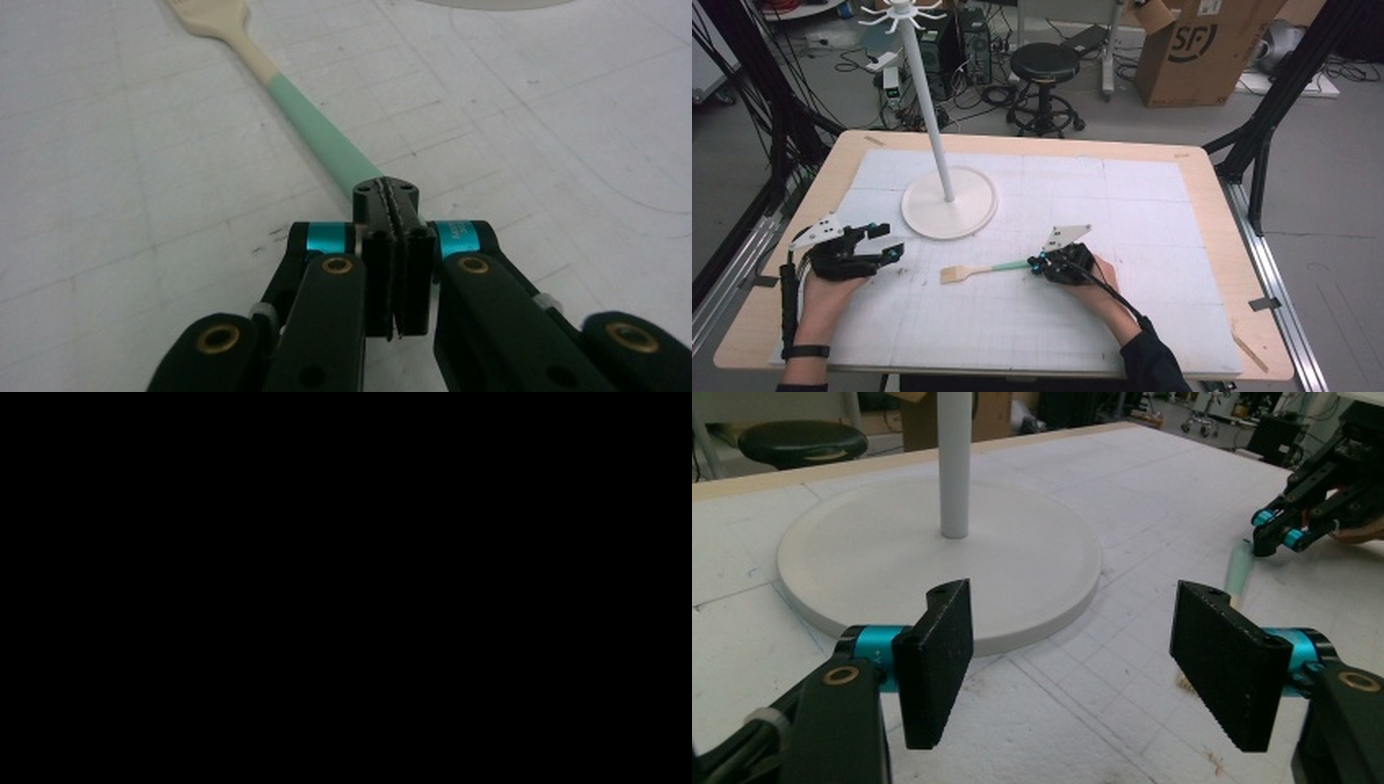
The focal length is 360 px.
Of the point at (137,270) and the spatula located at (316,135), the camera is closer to the point at (137,270).
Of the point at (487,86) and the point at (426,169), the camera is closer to the point at (426,169).
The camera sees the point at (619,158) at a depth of 133 millimetres.
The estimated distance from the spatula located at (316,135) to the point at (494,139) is 69 millimetres.
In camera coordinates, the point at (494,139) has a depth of 137 millimetres.
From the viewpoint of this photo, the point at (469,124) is 141 millimetres away.
